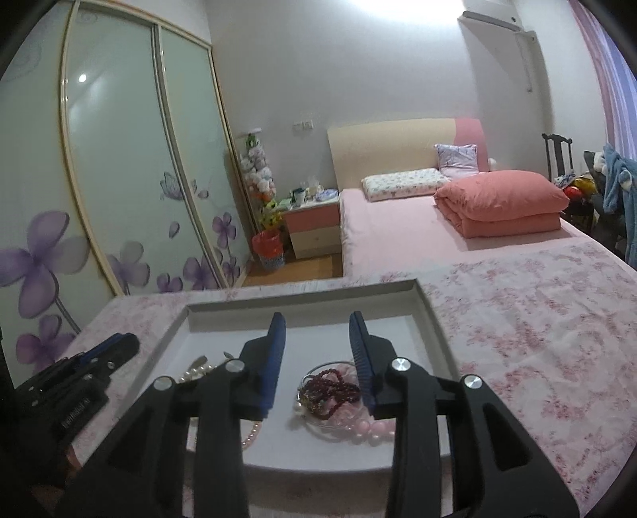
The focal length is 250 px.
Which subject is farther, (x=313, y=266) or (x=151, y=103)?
(x=313, y=266)

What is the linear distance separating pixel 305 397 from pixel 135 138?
1.443 metres

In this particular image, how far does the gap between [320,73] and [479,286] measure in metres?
2.177

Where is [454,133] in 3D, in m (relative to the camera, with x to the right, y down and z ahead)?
(1.227, -1.132, 1.725)

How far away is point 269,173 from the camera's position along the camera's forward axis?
201.5cm

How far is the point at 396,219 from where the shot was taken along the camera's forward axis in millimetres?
1337

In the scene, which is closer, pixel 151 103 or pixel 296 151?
pixel 151 103

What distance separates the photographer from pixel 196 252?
145.9 centimetres

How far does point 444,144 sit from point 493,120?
2.325 feet

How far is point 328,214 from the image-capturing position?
75.26 inches

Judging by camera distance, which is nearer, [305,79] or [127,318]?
[127,318]

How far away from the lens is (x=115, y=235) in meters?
0.821

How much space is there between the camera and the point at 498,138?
1.711m

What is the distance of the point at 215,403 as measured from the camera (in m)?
0.059

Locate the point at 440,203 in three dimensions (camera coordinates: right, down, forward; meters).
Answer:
(0.746, -0.341, 1.318)

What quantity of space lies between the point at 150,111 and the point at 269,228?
4.619ft

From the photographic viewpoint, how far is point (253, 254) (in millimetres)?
2279

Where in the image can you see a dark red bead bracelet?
(331,393)
